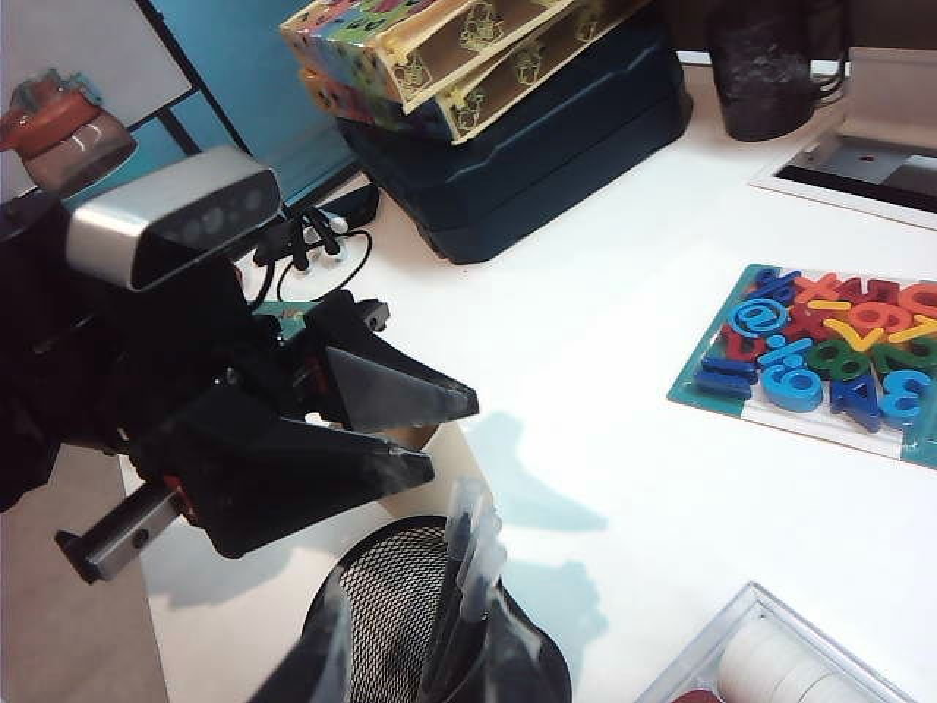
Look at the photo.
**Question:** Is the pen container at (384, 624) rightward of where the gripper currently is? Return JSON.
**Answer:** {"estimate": false}

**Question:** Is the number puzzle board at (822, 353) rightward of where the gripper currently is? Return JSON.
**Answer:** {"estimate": true}

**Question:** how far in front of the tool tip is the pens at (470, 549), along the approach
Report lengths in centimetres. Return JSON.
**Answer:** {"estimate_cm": 11.0}

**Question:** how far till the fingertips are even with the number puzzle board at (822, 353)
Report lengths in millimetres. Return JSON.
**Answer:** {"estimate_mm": 264}

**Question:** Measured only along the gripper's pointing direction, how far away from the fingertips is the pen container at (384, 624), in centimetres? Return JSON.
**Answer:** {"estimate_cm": 13.4}

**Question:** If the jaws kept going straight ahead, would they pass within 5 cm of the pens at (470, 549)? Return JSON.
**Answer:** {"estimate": false}

